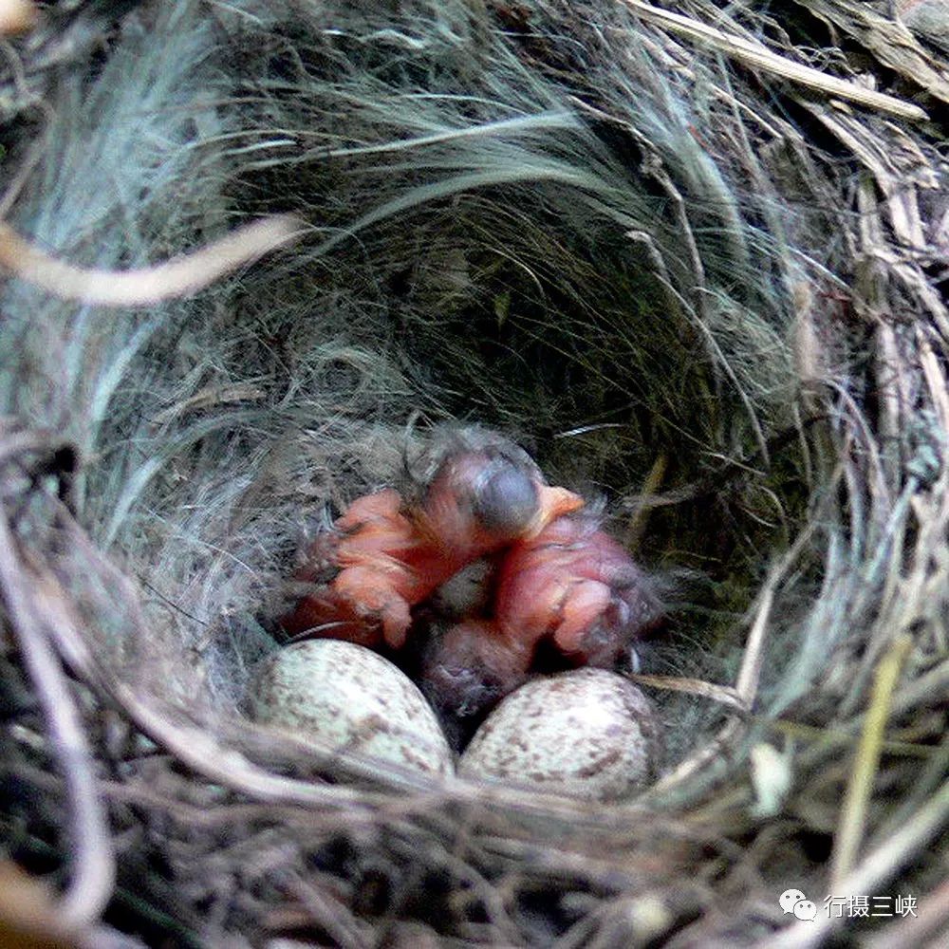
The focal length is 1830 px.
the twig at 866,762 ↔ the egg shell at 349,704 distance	53 millimeters.
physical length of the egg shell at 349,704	20 millimeters.
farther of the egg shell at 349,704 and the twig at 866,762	The egg shell.
